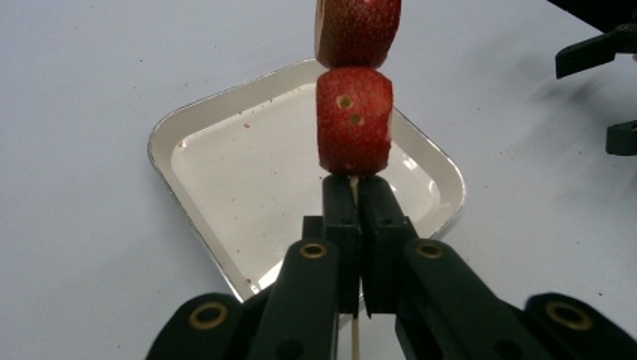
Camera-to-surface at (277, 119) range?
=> 8.9 in.
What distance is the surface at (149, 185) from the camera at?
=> 7.4 in.
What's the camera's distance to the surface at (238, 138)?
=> 8.3 in.
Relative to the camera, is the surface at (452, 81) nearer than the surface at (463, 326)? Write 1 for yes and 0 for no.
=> 0
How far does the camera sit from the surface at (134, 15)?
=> 10.5 in.
